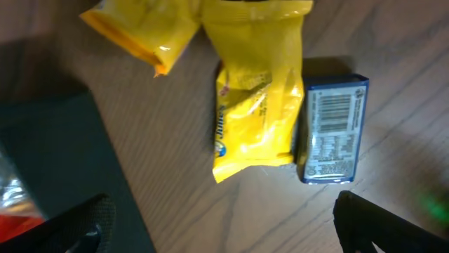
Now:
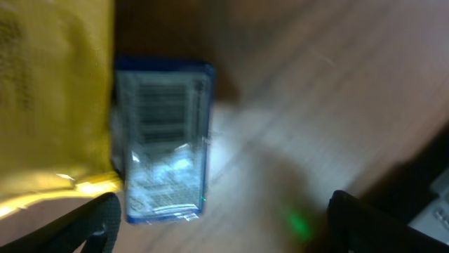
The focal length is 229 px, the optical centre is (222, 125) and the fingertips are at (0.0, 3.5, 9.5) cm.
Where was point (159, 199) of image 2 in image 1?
[326, 168]
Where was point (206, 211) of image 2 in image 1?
[355, 179]
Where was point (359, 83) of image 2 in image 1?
out of view
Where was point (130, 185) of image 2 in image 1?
[310, 158]
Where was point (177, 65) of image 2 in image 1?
[344, 82]
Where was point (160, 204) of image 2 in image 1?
[326, 172]
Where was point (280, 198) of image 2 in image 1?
[417, 180]
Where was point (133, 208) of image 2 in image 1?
[309, 173]
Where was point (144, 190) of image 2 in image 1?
[317, 162]
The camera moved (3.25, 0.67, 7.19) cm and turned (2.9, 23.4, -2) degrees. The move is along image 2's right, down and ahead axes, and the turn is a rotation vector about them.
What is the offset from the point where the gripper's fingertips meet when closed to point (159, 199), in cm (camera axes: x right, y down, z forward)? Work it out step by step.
In image 1: (326, 168)
Lens distortion: small
Corrected for the turn = (326, 168) rotated by (-2.9, -23.4, 2) degrees = (225, 178)
Disparity in x = 225 - 159 = 66 px
Pixels from centre = 225 - 222 = 3 px
Depth = (focal length * move right - pixels from centre * move ahead) / disparity = (229 * 3.25 - 3 * 7.19) / 66 = (744.25 - 21.57) / 66 = 722.68 / 66 = 10.9 cm
Right of the camera = (x - centre x) * depth / focal length = (159 - 222) * 10.9 / 229 = -3.0 cm
Down from the camera = (y - centre y) * depth / focal length = (199 - 125) * 10.9 / 229 = 3.5 cm
Offset = (right, down, depth) - fingertips = (-3.0, 3.5, 10.9) - (0.0, 3.5, 9.5) = (-3.0, 0.0, 1.4) cm
Between the fingers? maybe
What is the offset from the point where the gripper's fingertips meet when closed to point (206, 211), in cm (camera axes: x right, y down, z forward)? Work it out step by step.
In image 1: (355, 179)
Lens distortion: too large to triangulate
Estimated depth: about 14.8 cm
Right of the camera = (x - centre x) * depth / focal length = (206 - 222) * 14.8 / 229 = -1.0 cm
Down from the camera = (y - centre y) * depth / focal length = (211 - 125) * 14.8 / 229 = 5.6 cm
Offset = (right, down, depth) - fingertips = (-1.0, 5.6, 14.8) - (0.0, 3.5, 9.5) = (-1.0, 2.1, 5.3) cm
Between the fingers? no
